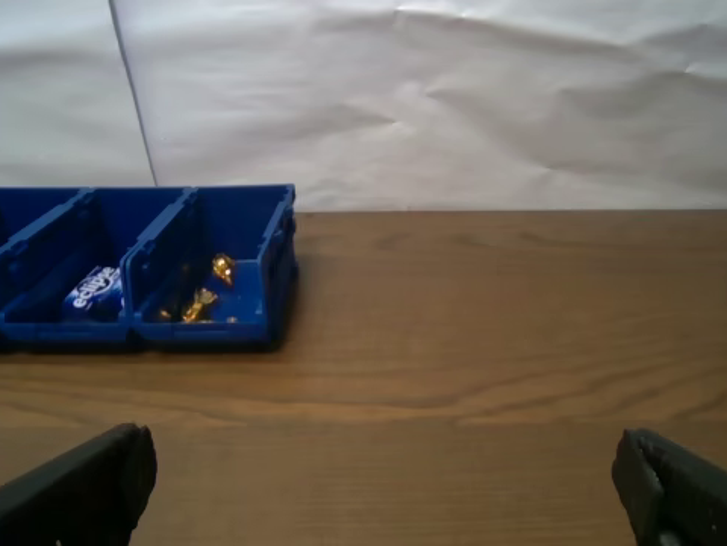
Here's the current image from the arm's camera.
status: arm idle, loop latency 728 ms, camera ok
**how far is it the tray at pixel (264, 260) to the surface at (394, 264)
In mm, please. Roughly is fine.**
approximately 171 millimeters

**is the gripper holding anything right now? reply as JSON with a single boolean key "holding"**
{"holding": false}

**nearer the camera? the surface at (352, 258) or the surface at (24, 436)**
the surface at (24, 436)

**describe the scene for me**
A row of blue plastic bins sits at the left on a brown wood-grain surface, with a wrinkled white sheet behind it. One bin holds a blue pack with white lettering and the one to its right has a few shiny gold pieces. Two dark gripper fingers show at the lower corners, and the rest of the surface is clear.

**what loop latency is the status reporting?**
The reported loop latency is 728 ms.

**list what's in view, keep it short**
blue bins, blue pack, gold pieces, wood surface, white sheet, gripper fingers

**Ranking the white backdrop at pixel (483, 105) and the tray at pixel (264, 260) by distance from the camera, which comes out farther?**
the white backdrop

